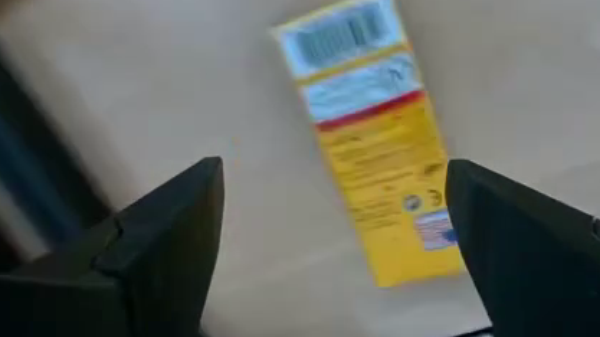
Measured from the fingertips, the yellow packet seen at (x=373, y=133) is 3.4 centimeters away.
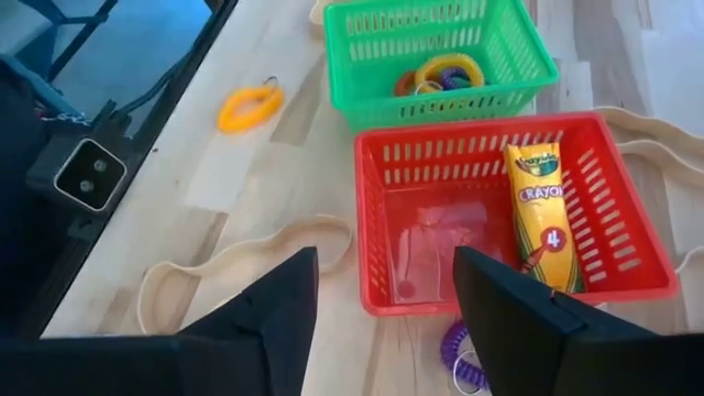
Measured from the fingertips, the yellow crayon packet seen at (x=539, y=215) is 14.2 centimeters away.
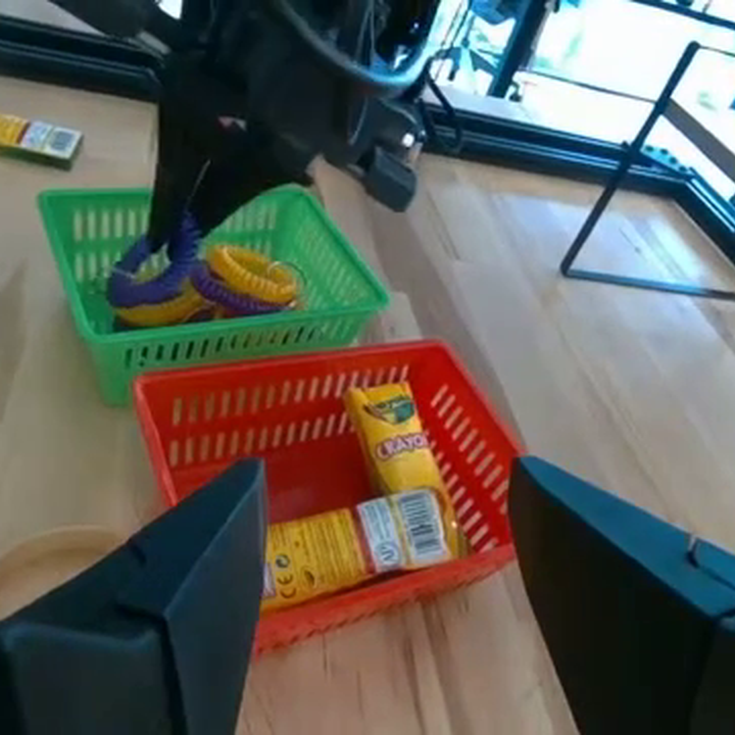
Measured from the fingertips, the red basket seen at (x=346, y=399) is 19.9 centimeters away.
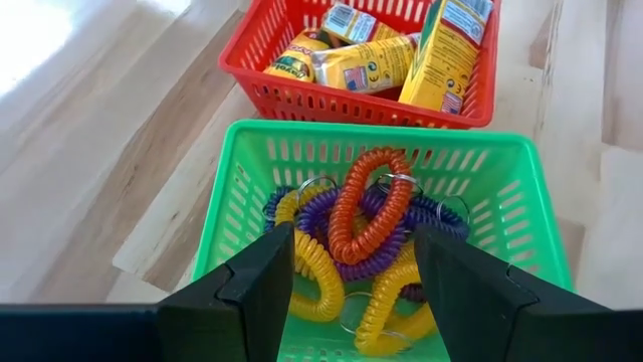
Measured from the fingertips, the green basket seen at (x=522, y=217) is 9.7 centimeters away.
